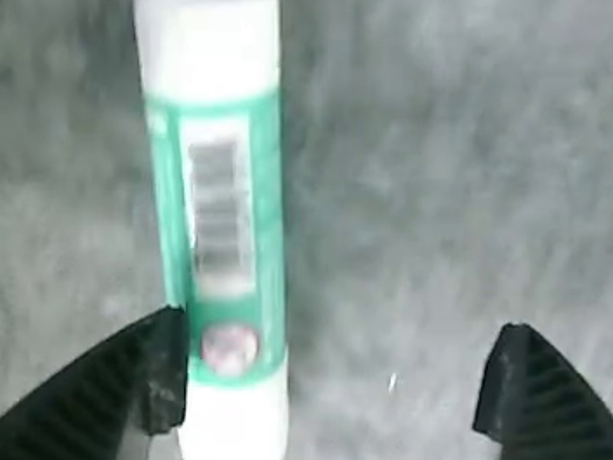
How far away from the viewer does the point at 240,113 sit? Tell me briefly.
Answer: Along the camera's viewing axis, the point at 240,113 is 11.2 cm out.
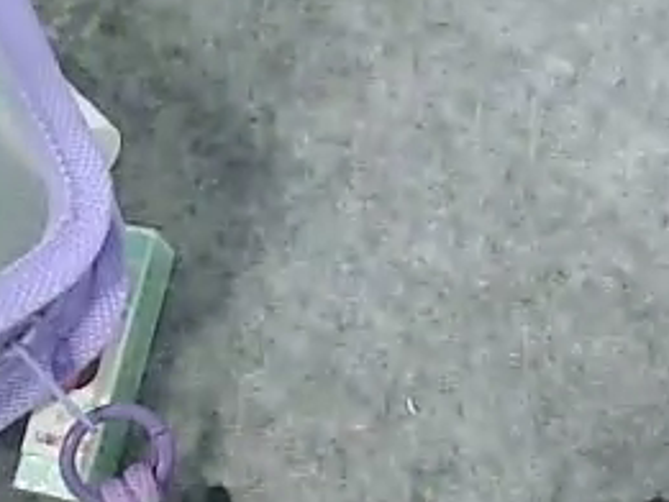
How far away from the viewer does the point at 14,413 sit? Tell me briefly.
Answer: Along the camera's viewing axis, the point at 14,413 is 23.6 cm out.
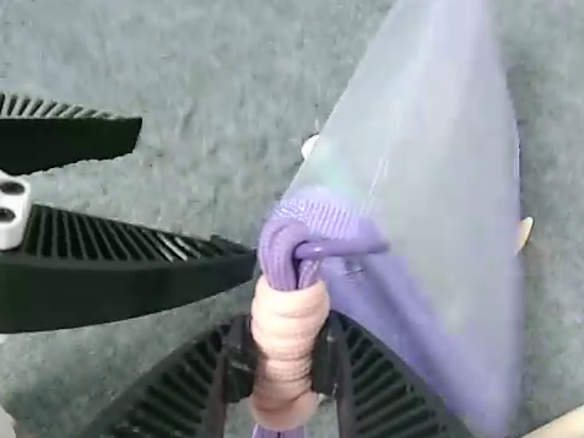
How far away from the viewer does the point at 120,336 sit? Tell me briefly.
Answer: Along the camera's viewing axis, the point at 120,336 is 28.1 cm out.
